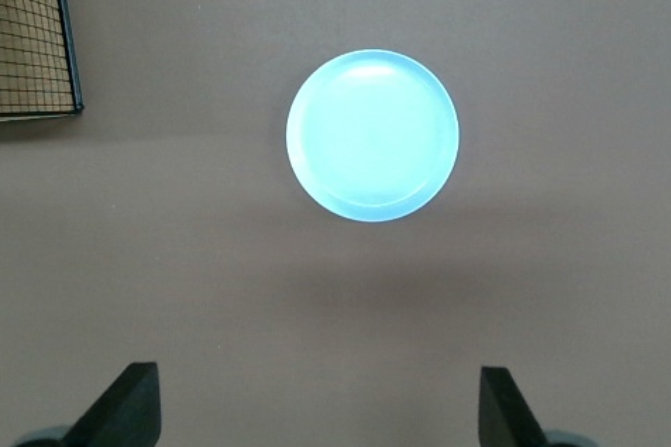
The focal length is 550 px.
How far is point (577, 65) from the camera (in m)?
0.584
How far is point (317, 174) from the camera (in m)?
0.608
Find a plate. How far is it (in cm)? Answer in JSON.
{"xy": [372, 126], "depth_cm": 59.9}
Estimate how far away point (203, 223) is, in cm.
62.6
